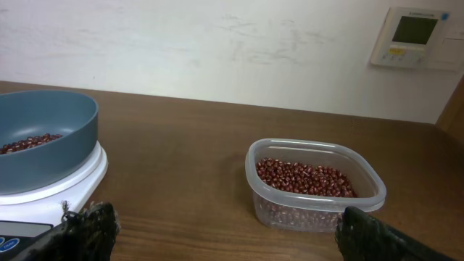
<question>Robot hand: nearer to the blue bowl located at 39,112 or to the scale located at 31,209?</question>
<answer>The scale</answer>
